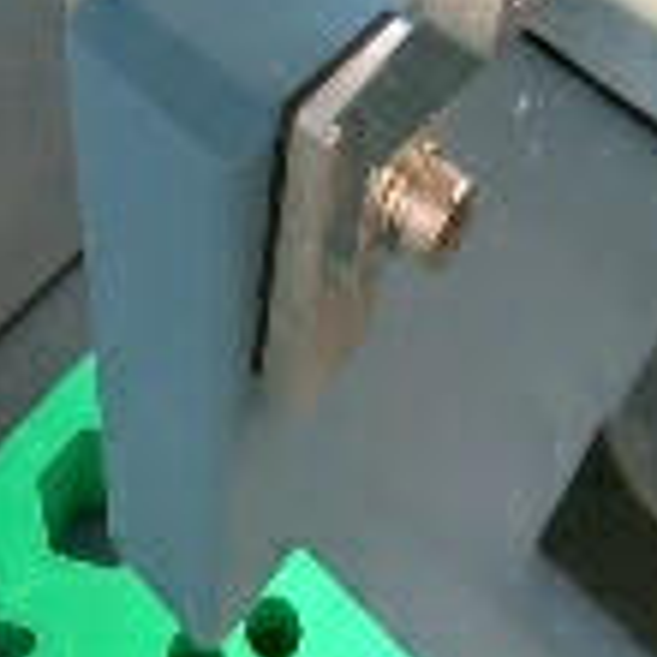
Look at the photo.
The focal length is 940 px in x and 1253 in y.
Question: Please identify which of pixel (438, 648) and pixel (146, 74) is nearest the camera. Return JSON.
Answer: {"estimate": "pixel (146, 74)"}

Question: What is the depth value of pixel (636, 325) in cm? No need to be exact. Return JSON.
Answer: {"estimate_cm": 53}

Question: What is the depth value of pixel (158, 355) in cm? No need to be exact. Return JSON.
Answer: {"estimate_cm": 14}

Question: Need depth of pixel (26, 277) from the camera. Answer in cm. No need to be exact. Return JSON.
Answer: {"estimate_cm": 47}

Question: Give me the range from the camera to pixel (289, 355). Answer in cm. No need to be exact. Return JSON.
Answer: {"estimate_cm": 13}

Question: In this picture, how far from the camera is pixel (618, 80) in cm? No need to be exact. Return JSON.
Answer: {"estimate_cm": 62}

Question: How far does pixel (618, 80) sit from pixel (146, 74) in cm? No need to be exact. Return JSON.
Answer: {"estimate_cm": 54}

